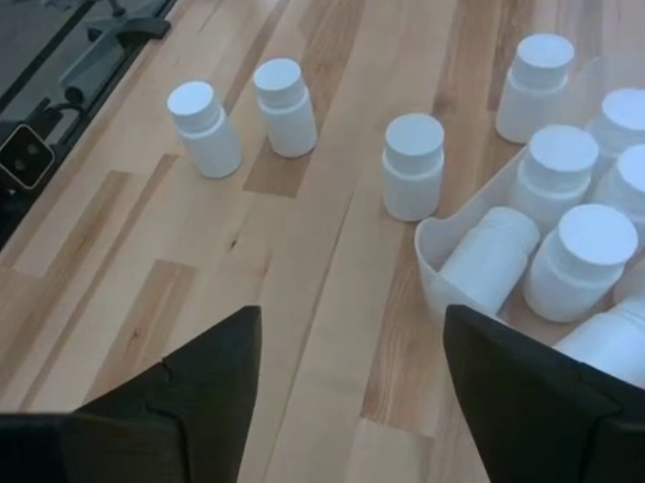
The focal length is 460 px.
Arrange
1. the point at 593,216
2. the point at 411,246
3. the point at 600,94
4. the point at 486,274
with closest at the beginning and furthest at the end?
the point at 593,216, the point at 486,274, the point at 411,246, the point at 600,94

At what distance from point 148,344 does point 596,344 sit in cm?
26.9

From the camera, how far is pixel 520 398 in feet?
0.244

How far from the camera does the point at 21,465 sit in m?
0.035

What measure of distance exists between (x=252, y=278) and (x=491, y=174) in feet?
0.638

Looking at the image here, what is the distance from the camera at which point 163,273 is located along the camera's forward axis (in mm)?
338

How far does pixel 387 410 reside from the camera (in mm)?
267

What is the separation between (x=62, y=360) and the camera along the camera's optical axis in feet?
1.021

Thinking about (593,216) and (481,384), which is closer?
(481,384)

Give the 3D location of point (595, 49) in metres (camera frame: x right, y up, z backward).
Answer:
(0.238, 0.167, -0.401)

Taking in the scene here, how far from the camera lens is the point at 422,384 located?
273mm

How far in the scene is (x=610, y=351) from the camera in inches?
8.95

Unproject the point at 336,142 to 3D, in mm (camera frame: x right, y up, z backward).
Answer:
(12, 83, -383)

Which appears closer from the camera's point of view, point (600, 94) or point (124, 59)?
point (600, 94)

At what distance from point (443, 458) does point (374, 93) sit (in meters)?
0.298

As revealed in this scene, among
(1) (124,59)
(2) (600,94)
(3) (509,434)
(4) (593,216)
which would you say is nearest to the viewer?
(3) (509,434)

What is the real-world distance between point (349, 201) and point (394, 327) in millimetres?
106

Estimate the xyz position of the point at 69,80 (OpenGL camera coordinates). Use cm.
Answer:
(-102.4, 65.1, -181.2)

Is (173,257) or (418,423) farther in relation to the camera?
(173,257)

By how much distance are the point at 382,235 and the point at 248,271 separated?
10.1 centimetres

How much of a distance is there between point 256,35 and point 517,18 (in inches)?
10.18

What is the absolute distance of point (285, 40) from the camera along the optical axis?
18.36 inches

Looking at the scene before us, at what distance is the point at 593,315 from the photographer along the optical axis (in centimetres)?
24.9
